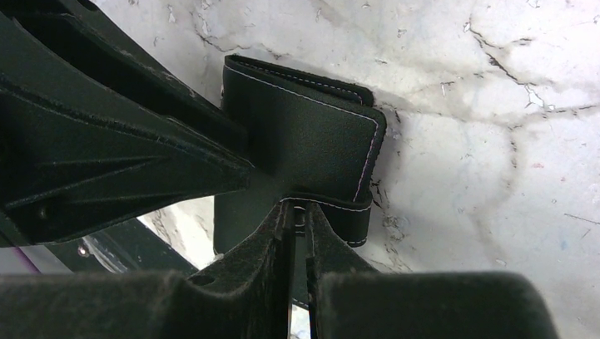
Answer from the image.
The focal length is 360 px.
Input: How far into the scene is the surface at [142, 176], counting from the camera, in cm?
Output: Around 12.9 cm.
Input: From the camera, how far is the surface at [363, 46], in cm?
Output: Around 13.8 cm.
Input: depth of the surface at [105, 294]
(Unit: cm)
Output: Around 3.3 cm.
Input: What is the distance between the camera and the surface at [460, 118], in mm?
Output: Around 128 mm.
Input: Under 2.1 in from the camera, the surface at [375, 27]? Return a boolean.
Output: False
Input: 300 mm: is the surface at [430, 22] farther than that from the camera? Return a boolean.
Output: False
